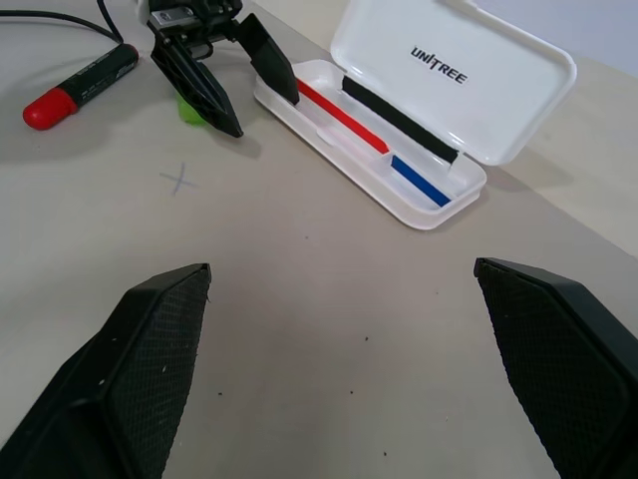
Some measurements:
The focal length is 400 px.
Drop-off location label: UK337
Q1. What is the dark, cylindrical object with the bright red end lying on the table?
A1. A marker pen

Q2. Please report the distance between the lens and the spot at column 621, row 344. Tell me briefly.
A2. Looks like 60 millimeters.

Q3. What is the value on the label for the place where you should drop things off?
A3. The drop-off location label is UK337.

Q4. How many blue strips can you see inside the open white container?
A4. There is one blue strip.

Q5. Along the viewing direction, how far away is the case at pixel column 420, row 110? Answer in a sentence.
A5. It's 344 millimeters away.

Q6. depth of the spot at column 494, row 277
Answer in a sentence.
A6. The depth is 93 millimeters.

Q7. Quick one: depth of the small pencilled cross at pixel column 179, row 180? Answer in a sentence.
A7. The depth is 267 millimeters.

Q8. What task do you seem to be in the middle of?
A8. Packing or unpacking a pencil case

